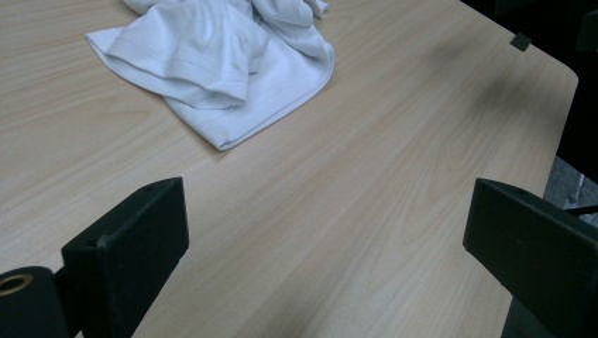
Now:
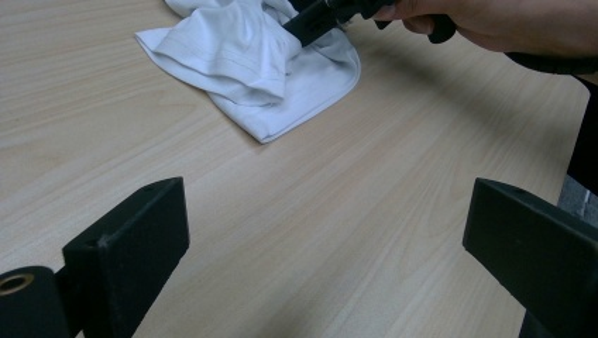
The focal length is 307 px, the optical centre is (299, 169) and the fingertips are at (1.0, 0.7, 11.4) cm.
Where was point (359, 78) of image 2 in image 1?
[332, 74]
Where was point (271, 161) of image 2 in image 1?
[230, 169]
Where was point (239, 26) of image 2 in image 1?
[197, 23]
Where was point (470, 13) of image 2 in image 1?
out of view
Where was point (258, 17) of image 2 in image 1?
[220, 12]
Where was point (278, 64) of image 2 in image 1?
[240, 63]
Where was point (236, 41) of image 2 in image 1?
[193, 40]
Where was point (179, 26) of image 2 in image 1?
[133, 25]
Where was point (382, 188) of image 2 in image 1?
[354, 192]
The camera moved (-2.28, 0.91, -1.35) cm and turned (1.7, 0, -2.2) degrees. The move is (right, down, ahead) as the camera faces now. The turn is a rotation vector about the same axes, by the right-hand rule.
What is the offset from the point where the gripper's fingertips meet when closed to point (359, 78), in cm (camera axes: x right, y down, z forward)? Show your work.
In image 1: (332, 74)
Lens distortion: small
Without the rotation = (332, 74) rotated by (-1.7, 0, 2.2) degrees = (335, 85)
Parallax in x = 335 − 359 = -24 px
Pixels from centre = 335 − 299 = 36 px
Depth = (focal length × move right − pixels from centre × move ahead) / parallax = (307 × (-2.28) − 36 × (-1.35)) / (-24) = (-699.96 − (-48.6)) / (-24) = -651.36 / (-24) = 27.1 cm
Right of the camera = (x − centre x) × depth / focal length = (359 − 299) × 27.1 / 307 = 5.3 cm
Down from the camera = (y − centre y) × depth / focal length = (78 − 169) × 27.1 / 307 = -8.0 cm
From the fingertips = (right, down, depth) − fingertips = (5.3, -8.0, 27.1) − (1.0, 0.7, 11.4) = (4.3, -8.7, 15.7) cm
Would closing now pinch that exact spot? no
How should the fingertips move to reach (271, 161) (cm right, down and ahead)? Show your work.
In image 1: (230, 169)
Lens distortion: small
Without the rotation = (230, 169) rotated by (-1.7, 0, 2.2) degrees = (230, 175)
Parallax in x = 230 − 271 = -41 px
Pixels from centre = 230 − 299 = -69 px
Depth = (focal length × move right − pixels from centre × move ahead) / parallax = (307 × (-2.28) − (-69) × (-1.35)) / (-41) = (-699.96 − 93.15) / (-41) = -793.11 / (-41) = 19.3 cm
Right of the camera = (x − centre x) × depth / focal length = (271 − 299) × 19.3 / 307 = -1.8 cm
Down from the camera = (y − centre y) × depth / focal length = (161 − 169) × 19.3 / 307 = -0.5 cm
From the fingertips = (right, down, depth) − fingertips = (-1.8, -0.5, 19.3) − (1.0, 0.7, 11.4) = (-2.8, -1.2, 7.9) cm
Would closing now pinch that exact spot? no
